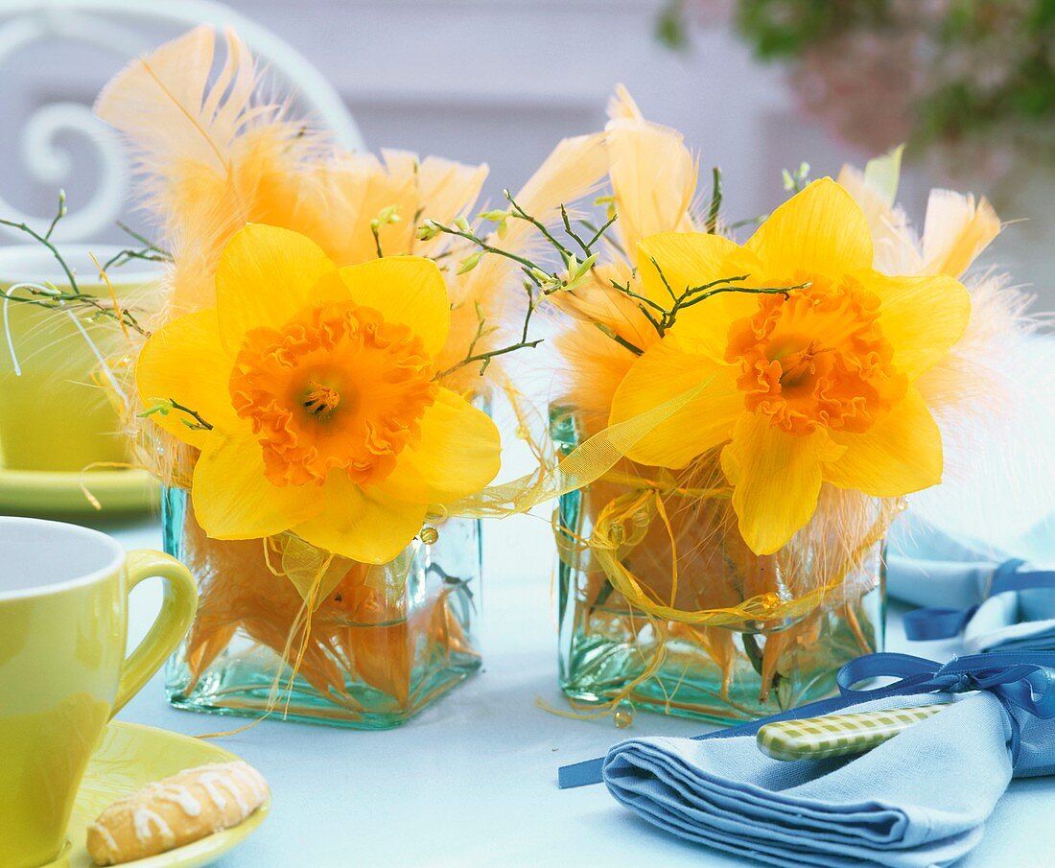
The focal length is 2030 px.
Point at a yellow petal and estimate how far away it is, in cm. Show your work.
Position in the image: (773, 480)
Opposite edges: (766, 553), (779, 429)
Size in the image = sqrt((779 - 766)^2 + (553 - 429)^2) = 125 px
True size: about 3.3 cm
Depth = focal length * true size / size in the image = 2030 * 3.3 / 125 = 53.6 cm
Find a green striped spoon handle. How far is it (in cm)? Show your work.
Position in the image: (839, 732)
Opposite edges: (759, 747), (947, 705)
Size in the image = sqrt((947 - 759)^2 + (747 - 705)^2) = 193 px
True size: about 4.7 cm
Depth = focal length * true size / size in the image = 2030 * 4.7 / 193 = 49.4 cm
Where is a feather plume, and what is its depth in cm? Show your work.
Position in the image: (183, 101)
Opposite edges: (105, 122), (255, 80)
Size in the image = sqrt((255 - 105)^2 + (122 - 80)^2) = 156 px
True size: about 4.3 cm
Depth = focal length * true size / size in the image = 2030 * 4.3 / 156 = 56.0 cm
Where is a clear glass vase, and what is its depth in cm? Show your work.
Position in the image: (690, 648)
Opposite edges: (560, 585), (879, 648)
Size in the image = sqrt((879 - 560)^2 + (648 - 585)^2) = 325 px
True size: about 9.1 cm
Depth = focal length * true size / size in the image = 2030 * 9.1 / 325 = 56.8 cm
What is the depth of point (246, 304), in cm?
51.8
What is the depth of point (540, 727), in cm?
56.4
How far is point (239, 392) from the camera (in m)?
0.509
